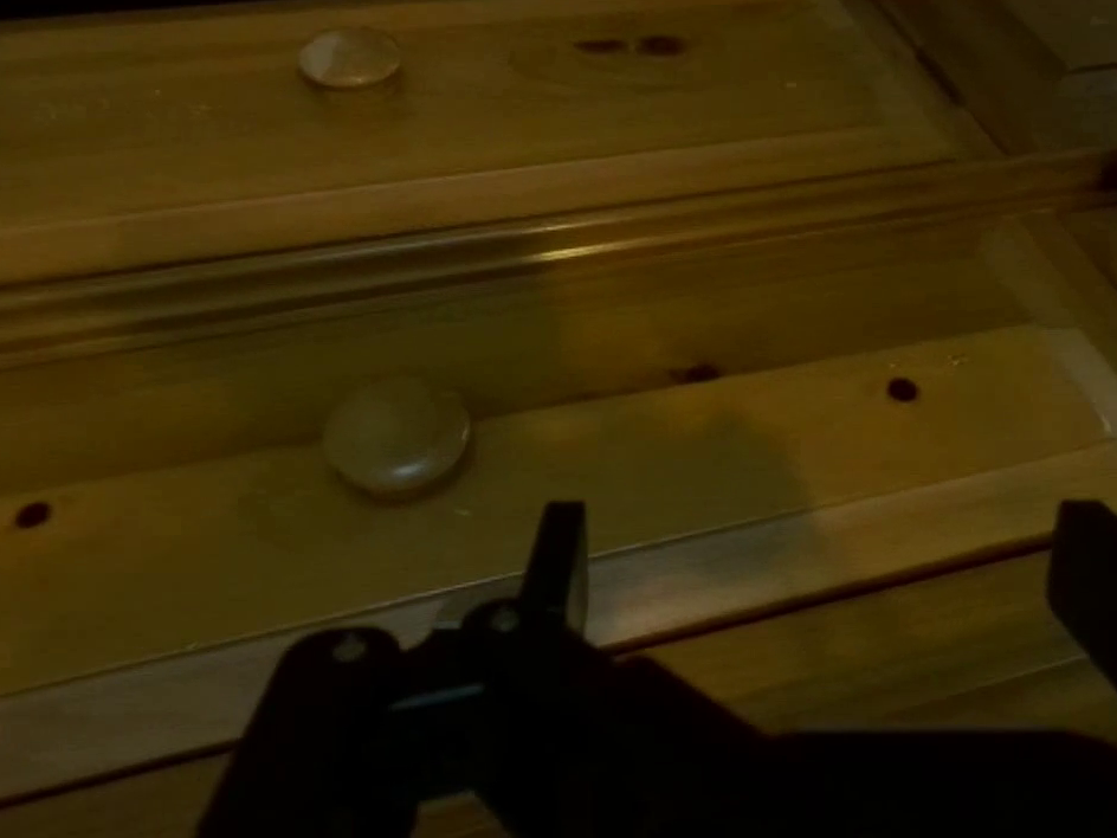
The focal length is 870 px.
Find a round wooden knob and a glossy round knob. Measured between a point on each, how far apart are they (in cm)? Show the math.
Round wooden knob: at (399, 425), depth ≈ 27.9 cm
Glossy round knob: at (352, 55), depth ≈ 40.7 cm
Gap across the image ≈ 18.3 cm
Depth gap = 40.7 − 27.9 = 12.8 cm
Total distance = √(gap across the image² + depth gap²) = √(18.3² + 12.8²) = 22.3 cm
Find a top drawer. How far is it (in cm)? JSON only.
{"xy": [126, 141], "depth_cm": 36.6}
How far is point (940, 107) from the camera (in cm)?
43.2
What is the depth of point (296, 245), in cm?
33.8
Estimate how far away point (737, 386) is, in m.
0.313
